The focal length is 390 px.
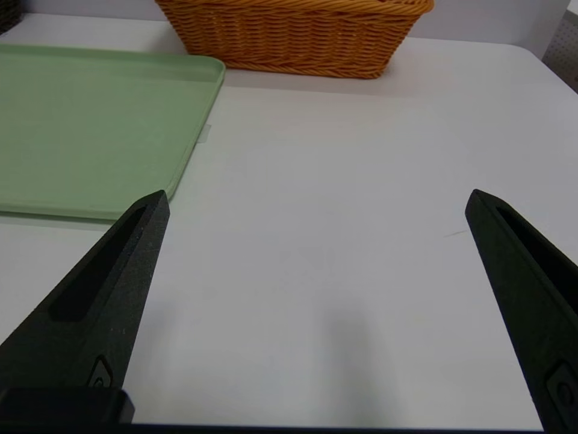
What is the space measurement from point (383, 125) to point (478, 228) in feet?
0.921

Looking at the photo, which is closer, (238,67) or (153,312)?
(153,312)

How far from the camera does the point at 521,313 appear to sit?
3.43 inches

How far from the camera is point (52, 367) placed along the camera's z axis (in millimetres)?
60

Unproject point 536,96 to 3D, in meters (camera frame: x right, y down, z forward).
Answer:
(0.277, -0.134, 0.438)

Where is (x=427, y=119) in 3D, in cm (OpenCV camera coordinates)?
(13.6, -9.5, 38.6)

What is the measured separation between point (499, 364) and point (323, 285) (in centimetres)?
9.9

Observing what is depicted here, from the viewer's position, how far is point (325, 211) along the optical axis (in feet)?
0.912

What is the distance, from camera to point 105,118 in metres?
0.353

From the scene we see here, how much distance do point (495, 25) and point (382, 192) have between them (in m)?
0.416

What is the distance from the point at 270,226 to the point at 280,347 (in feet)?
0.293

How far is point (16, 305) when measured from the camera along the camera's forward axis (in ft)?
0.684

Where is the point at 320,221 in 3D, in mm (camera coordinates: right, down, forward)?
(21, 3, 270)

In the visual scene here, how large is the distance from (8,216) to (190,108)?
0.597ft

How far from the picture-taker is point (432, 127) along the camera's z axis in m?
0.374

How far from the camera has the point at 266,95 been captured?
40.6cm

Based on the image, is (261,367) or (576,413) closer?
(576,413)

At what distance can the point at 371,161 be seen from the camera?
327mm

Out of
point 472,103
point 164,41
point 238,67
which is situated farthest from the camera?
point 164,41

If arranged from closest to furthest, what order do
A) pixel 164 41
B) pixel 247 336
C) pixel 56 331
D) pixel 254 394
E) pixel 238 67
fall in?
pixel 56 331 → pixel 254 394 → pixel 247 336 → pixel 238 67 → pixel 164 41

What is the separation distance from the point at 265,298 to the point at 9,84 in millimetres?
370

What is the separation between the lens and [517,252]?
9.0 cm

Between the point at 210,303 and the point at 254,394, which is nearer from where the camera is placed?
the point at 254,394
